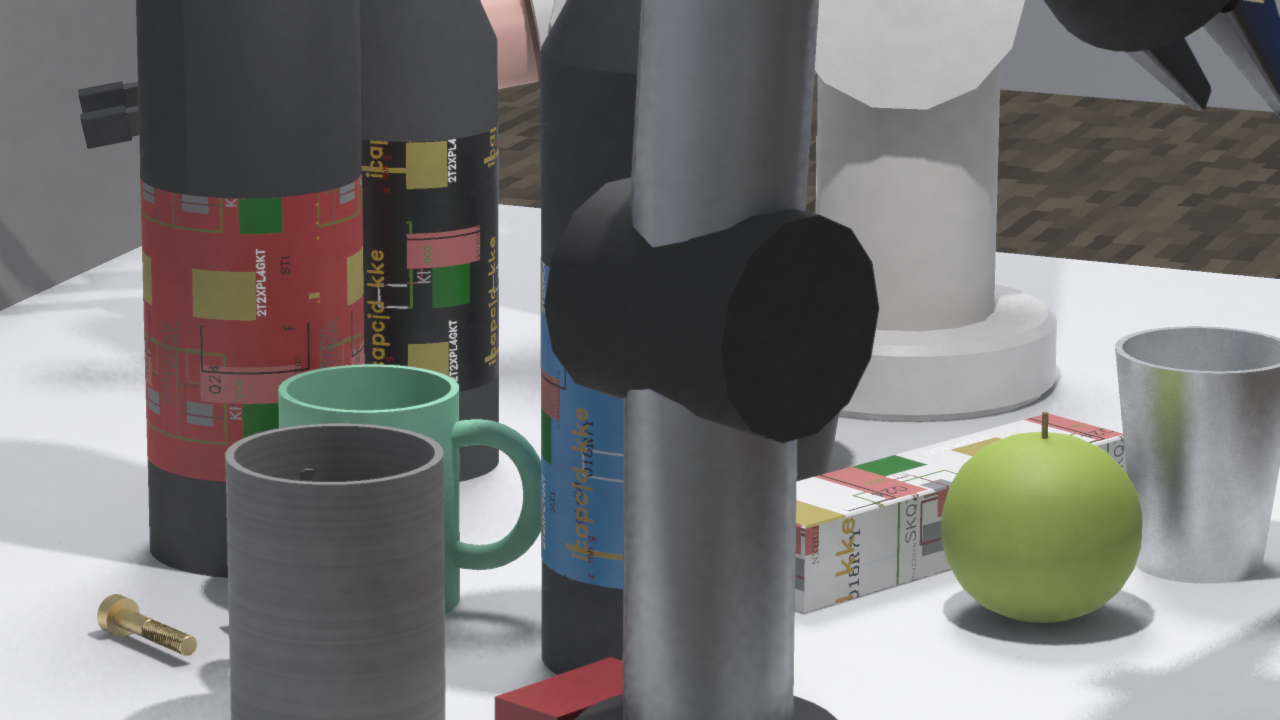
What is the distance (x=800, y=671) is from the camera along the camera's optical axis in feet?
5.42

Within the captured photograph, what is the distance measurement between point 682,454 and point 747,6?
0.15 m

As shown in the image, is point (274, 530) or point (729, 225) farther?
point (274, 530)

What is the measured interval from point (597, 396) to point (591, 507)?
0.04 meters

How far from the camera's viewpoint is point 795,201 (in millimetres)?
1429

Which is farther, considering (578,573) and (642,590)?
(578,573)

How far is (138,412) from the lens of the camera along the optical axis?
199.2cm

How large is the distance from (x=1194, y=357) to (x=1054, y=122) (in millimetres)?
4417

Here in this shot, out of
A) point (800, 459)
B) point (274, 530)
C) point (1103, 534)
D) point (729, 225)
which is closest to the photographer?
point (729, 225)

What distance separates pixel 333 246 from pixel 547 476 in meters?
0.16

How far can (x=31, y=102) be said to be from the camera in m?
2.17

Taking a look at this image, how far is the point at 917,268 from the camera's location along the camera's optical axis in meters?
1.99

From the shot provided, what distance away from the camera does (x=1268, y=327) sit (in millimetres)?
2148

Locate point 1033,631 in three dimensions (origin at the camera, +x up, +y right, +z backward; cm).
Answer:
(-10.4, 15.1, -169.9)

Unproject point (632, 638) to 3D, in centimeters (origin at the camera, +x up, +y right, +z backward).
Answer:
(-9.2, -0.2, -146.8)

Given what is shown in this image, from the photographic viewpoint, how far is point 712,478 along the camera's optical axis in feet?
4.71

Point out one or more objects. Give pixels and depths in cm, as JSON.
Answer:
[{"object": "mug", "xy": [336, 574], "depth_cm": 153.8}, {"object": "bolt", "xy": [129, 619], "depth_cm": 167.7}]

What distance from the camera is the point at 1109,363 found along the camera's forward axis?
2081mm
